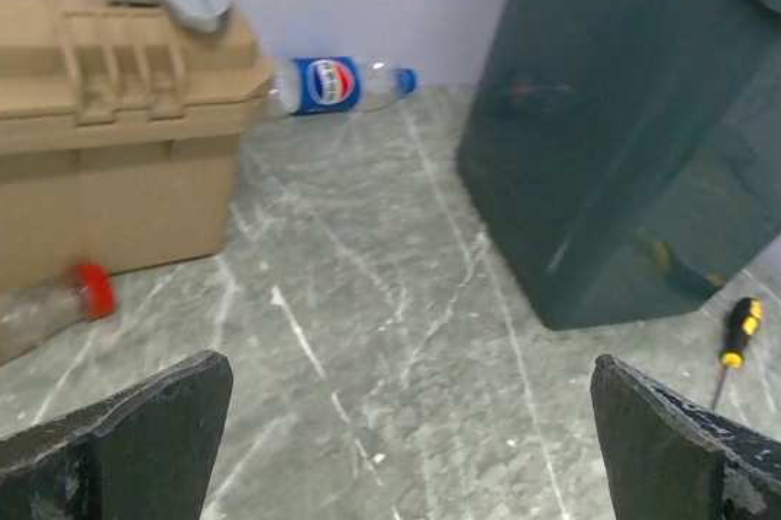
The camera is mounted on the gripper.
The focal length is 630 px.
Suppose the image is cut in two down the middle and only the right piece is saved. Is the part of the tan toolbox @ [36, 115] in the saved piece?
no
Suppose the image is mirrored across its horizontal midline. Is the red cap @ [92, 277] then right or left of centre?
left
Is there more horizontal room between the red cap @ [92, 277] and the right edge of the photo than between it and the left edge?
yes
